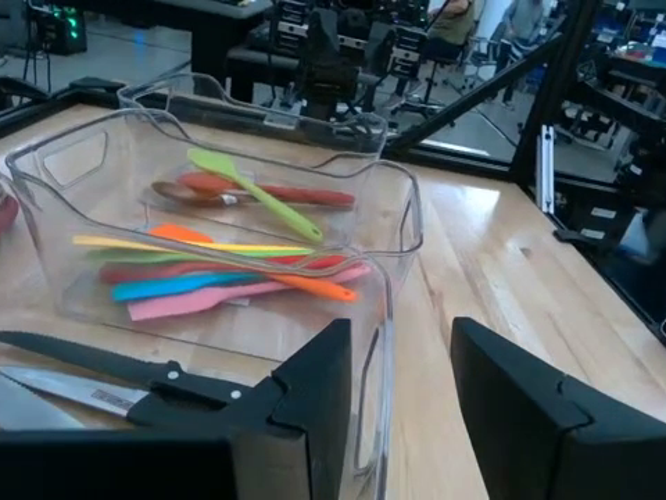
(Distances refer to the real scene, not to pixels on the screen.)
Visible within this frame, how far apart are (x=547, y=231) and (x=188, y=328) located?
49.6 cm

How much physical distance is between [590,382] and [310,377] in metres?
0.35

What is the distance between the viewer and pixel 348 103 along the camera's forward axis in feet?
2.40

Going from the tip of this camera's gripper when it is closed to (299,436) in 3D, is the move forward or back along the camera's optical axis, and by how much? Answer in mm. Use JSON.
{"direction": "back", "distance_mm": 51}

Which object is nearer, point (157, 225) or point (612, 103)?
point (157, 225)

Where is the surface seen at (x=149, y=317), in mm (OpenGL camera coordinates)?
(-122, -45, -306)

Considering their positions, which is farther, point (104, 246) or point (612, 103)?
point (612, 103)

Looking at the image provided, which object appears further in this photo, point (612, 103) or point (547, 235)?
point (612, 103)

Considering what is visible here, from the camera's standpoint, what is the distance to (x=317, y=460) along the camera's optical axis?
6.5 centimetres

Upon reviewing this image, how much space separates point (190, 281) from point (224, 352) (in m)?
0.07

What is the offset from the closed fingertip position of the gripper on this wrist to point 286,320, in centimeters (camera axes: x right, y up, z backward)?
(-5.1, -3.3, -23.7)

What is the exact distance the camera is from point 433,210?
0.60 metres

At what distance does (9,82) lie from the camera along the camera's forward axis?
0.63 m

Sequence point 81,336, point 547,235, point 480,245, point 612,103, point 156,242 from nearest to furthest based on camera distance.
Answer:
point 81,336
point 156,242
point 480,245
point 547,235
point 612,103

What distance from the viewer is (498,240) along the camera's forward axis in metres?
0.55

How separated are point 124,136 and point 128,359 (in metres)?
0.22

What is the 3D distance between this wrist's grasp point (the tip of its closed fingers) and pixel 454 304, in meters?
0.32

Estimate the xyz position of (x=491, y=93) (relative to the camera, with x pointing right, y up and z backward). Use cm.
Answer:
(25.0, 24.6, -69.4)

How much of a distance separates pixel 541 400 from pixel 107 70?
13.212ft

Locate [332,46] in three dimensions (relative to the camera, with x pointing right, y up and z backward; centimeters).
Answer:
(0.0, 23.0, -51.1)

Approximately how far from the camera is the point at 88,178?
0.37 m

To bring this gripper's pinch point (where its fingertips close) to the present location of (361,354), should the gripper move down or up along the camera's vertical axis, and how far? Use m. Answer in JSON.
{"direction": "down", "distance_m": 0.056}

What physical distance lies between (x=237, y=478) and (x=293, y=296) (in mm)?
336

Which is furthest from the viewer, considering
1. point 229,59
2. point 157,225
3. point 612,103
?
point 229,59

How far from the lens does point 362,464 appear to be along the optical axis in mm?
250

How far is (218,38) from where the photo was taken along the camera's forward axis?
3.345 feet

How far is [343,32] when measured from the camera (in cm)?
54.3
